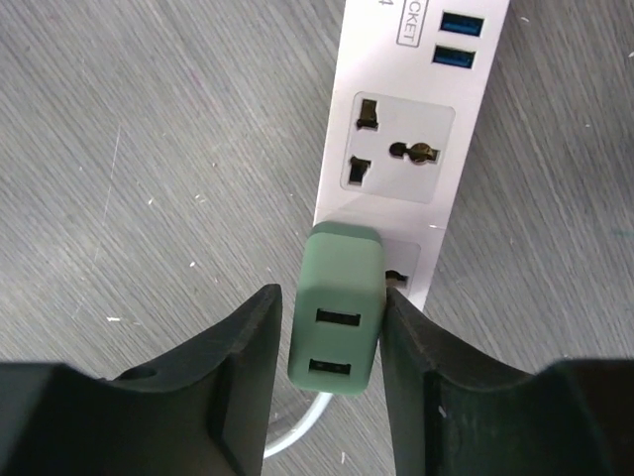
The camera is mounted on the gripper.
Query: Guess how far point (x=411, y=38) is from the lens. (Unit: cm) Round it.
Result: It's about 13 centimeters away.
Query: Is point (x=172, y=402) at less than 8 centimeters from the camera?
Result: Yes.
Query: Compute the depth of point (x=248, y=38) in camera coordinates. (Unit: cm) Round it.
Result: It's roughly 16 centimeters from the lens.
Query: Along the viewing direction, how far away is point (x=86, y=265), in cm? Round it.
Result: About 21 centimeters from the camera.
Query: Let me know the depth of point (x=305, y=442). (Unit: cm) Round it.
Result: Its depth is about 25 centimeters.
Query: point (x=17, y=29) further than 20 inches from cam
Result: No.
